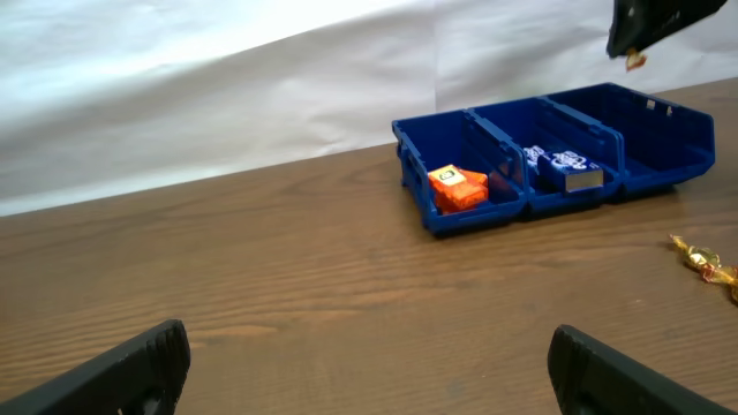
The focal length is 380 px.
[request] Sideways move to line up with the gold candy at [700, 258], please.
[reply] 10.7 in right, roughly.
[request] Teleop check — nudging the hand 4.8 in forward, would it still be short of the gold candy at [700, 258]? Answer yes or no.
[reply] yes
